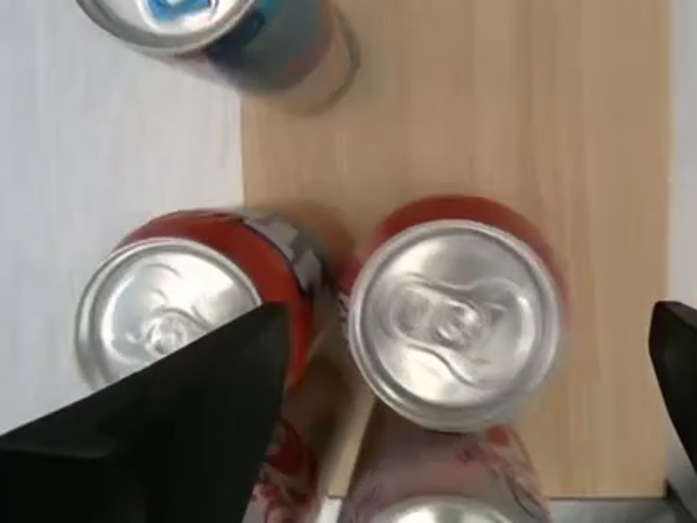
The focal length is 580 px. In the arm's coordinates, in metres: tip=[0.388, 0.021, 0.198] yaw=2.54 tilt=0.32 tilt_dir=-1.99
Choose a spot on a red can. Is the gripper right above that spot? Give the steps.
Red can: pixel (452, 289)
Where the gripper would land: (461, 295)
Error right in the image ≈ -0.003 m
Error up in the image ≈ 0.002 m
Image right, in the arm's axes = (cos(yaw), sin(yaw)) = (cos(2.54), sin(2.54)) = (-0.824, 0.566)
Image up, in the arm's axes = (-sin(yaw), cos(yaw)) = (-0.566, -0.824)
Move = error right * image right + error up * image up = -0.003 * (-0.824, 0.566) + 0.002 * (-0.566, -0.824) = (0.001, -0.003) m
Target = tip + move = (0.388, 0.021) + (0.001, -0.003) = (0.389, 0.018) m
Distance to move = sqrt(0.001^2 + (-0.003)^2) = 0.003 m
Lined up (within 0.02 m)? 0.003 < 0.02, so yes
